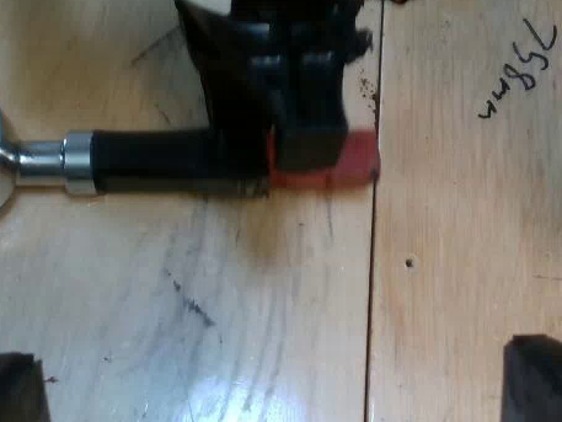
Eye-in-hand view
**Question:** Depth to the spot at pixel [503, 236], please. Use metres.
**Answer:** 0.330 m

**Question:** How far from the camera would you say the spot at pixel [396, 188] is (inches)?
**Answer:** 13.1 in

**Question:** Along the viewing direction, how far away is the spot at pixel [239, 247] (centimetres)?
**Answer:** 31.3 cm

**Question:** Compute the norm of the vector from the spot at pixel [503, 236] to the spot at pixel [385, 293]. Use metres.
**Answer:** 0.061 m

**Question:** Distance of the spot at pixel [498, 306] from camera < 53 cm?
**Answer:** Yes

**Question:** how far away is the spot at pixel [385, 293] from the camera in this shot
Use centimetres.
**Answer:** 31.3 cm

